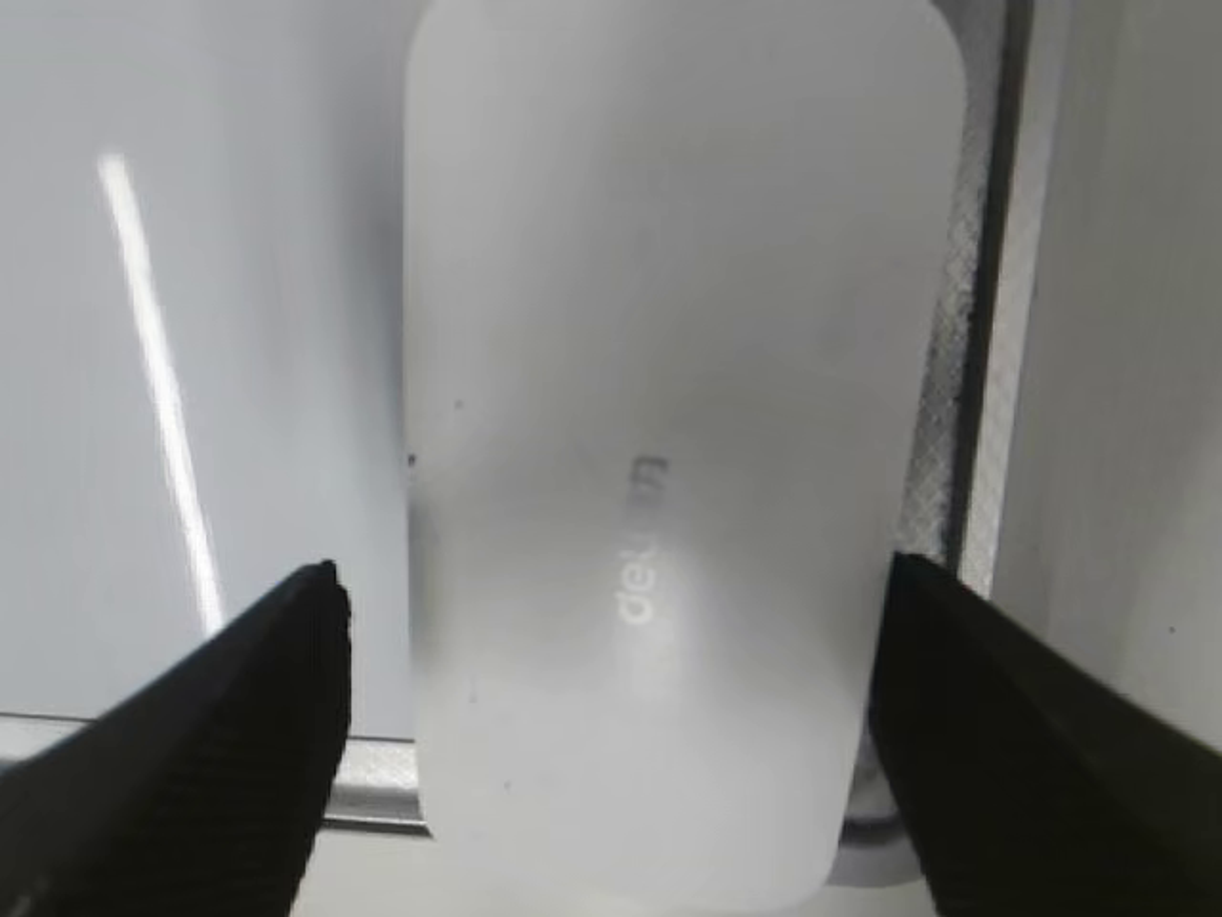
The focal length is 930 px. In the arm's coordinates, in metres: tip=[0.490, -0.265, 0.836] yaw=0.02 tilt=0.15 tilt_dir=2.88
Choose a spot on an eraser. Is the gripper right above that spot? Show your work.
Eraser: pixel (667, 440)
Spot straight below the gripper: (606, 620)
Gap right in the picture ≈ 0.008 m
Gap up in the picture ≈ 0.027 m
Picture right, in the arm's axes = (cos(yaw), sin(yaw)) = (cos(0.02), sin(0.02)) = (1.000, 0.020)
Picture up, in the arm's axes = (-sin(yaw), cos(yaw)) = (-0.020, 1.000)
Move = gap right · picture right + gap up · picture up = 0.008 · (1.000, 0.020) + 0.027 · (-0.020, 1.000) = (0.007, 0.027) m
Goal = tip + move = (0.490, -0.265) + (0.007, 0.027) = (0.497, -0.238) m
Distance to move = √(0.007² + 0.027²) = 0.028 m
Lined up (within 0.02 m)? 0.028 ≥ 0.02, so no
